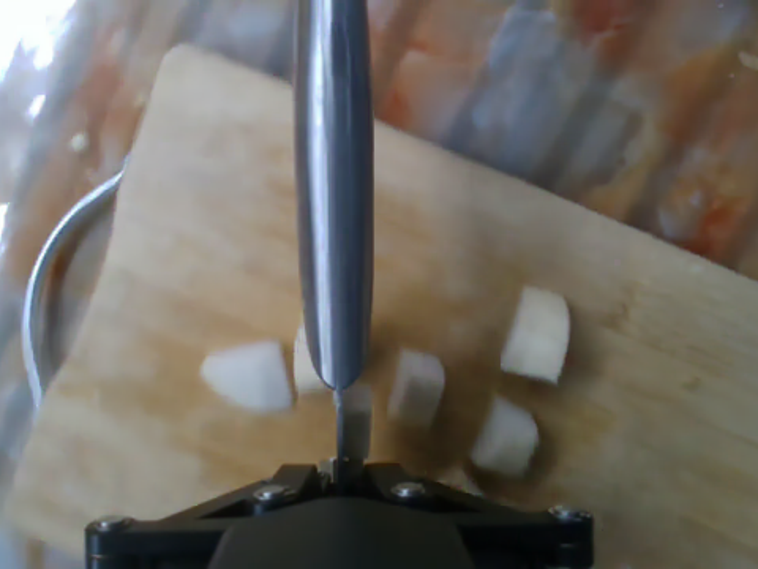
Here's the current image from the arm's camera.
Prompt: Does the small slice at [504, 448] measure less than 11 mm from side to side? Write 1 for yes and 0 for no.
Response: 0

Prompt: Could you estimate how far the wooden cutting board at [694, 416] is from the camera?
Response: 28.5 cm

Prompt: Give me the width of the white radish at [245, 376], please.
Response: 3.2 cm

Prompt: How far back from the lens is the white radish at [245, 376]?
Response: 29.8 cm

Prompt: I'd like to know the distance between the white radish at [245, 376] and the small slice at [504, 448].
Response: 10.9 cm

